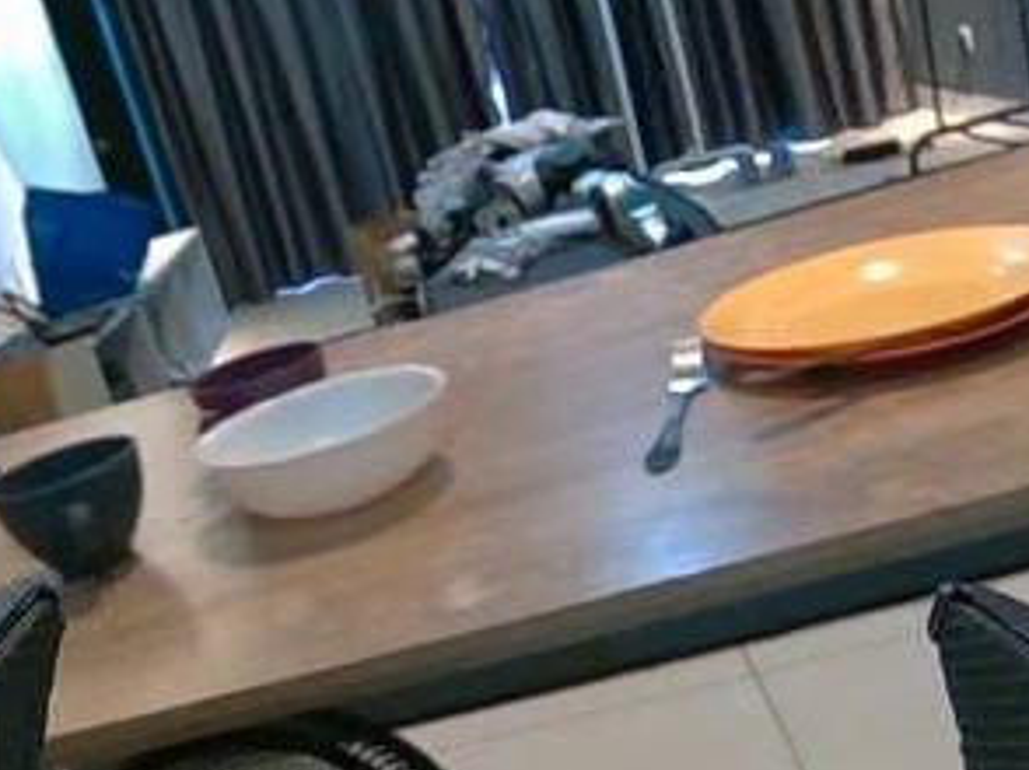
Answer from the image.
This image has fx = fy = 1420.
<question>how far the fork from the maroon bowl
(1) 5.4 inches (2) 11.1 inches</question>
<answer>2</answer>
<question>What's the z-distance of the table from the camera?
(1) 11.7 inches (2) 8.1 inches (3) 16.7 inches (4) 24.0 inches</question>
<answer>4</answer>
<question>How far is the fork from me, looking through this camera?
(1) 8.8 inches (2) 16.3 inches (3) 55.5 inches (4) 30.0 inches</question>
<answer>4</answer>
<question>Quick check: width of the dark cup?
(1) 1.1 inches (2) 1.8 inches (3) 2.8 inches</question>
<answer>3</answer>
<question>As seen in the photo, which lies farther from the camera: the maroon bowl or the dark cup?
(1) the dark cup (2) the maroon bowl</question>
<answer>2</answer>
